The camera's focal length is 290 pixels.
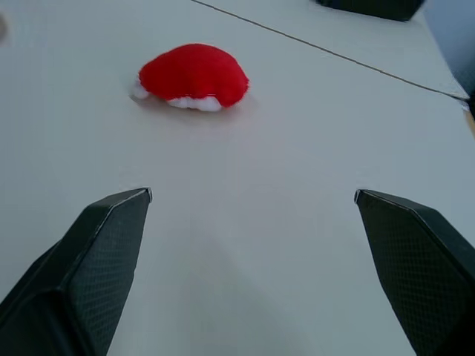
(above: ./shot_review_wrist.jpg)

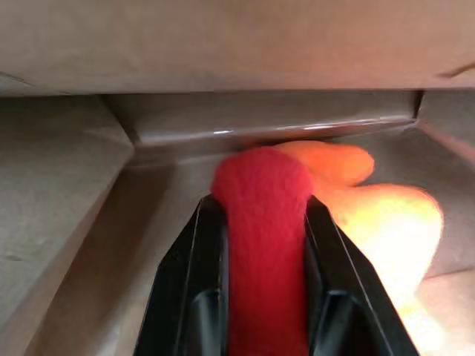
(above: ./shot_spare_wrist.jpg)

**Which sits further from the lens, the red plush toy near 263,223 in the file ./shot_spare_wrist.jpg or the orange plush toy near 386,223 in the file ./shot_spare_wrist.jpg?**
The orange plush toy.

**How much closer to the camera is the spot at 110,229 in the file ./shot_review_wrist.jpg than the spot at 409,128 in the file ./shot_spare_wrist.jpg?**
10.1 centimetres.

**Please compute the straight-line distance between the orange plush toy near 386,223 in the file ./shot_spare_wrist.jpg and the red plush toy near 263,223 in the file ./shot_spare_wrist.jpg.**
About 6.4 centimetres.

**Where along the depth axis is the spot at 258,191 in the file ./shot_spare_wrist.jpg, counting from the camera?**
About 7.6 centimetres.

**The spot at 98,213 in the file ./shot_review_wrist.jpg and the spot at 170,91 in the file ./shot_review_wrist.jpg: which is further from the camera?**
The spot at 170,91 in the file ./shot_review_wrist.jpg.

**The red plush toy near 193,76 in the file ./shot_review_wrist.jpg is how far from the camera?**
About 20.5 centimetres.

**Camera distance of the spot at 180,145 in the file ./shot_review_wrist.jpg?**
About 20.7 centimetres.

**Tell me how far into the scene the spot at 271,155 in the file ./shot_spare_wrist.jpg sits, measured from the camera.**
About 8.4 centimetres.

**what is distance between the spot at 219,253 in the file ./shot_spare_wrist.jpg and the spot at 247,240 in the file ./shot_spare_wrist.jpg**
About 0.8 centimetres.

